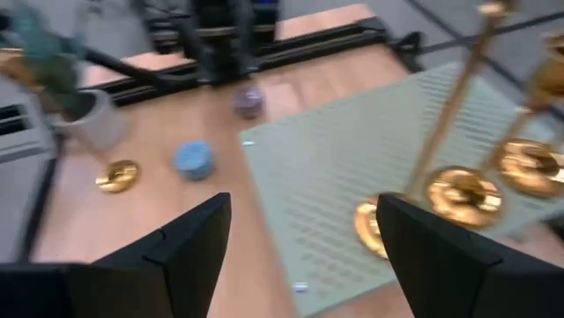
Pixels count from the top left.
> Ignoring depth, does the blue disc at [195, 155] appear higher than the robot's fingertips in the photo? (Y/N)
Y
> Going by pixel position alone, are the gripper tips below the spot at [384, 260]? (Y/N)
N
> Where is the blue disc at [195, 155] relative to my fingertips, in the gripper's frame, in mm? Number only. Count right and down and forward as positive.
(-150, 102, 338)
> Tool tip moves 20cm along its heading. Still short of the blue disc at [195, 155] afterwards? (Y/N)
Y
